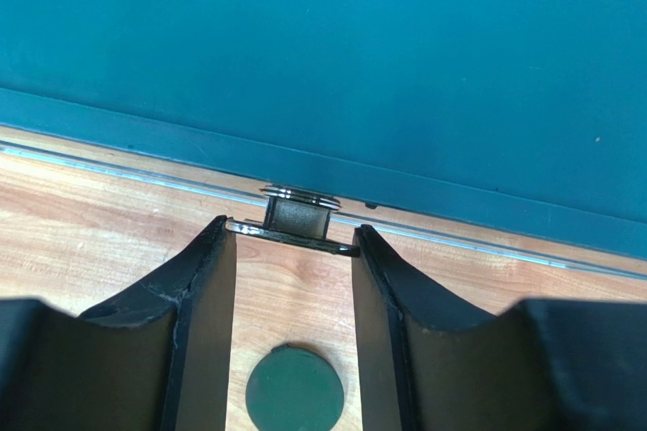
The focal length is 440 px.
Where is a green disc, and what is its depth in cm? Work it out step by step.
Location: (294, 395)
Edges: (246, 387), (341, 387)
Apparent size = 341 - 246 = 95 px
Physical size ≈ 5.1 cm
Depth = focal length × physical size / apparent size = 440 × 5.1 / 95 = 23.6 cm
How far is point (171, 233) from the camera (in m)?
0.25
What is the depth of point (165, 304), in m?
0.08
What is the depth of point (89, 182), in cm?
24.9
